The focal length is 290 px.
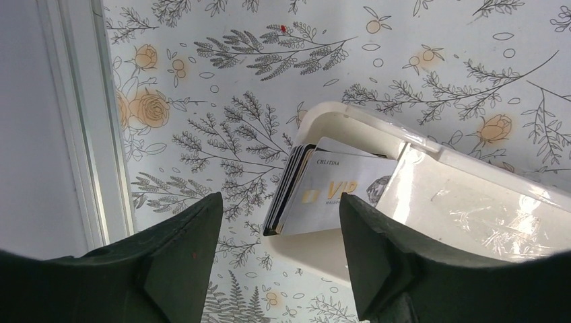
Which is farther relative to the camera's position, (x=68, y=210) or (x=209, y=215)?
(x=68, y=210)

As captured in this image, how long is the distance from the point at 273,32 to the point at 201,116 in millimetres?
81

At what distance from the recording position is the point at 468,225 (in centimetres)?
21.0

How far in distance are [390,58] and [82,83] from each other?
252mm

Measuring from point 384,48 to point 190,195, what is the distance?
18.4 cm

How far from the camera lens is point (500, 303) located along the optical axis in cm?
4.4

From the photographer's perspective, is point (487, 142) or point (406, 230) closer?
point (406, 230)

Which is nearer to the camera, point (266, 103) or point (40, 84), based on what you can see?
point (266, 103)

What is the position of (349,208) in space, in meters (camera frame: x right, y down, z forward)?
(0.028, 0.020, 0.129)

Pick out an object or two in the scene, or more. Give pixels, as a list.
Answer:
- pale credit card (334, 192)
- white tray (357, 114)

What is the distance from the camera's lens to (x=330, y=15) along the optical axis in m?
0.189

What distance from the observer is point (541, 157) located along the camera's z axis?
0.192 meters

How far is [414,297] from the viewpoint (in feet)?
0.215

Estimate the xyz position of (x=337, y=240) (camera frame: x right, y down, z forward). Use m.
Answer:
(0.033, 0.050, 0.192)

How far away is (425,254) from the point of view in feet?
0.234

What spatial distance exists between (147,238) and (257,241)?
0.537 ft

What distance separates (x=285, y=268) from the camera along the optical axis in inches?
9.68

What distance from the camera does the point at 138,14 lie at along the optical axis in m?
0.208
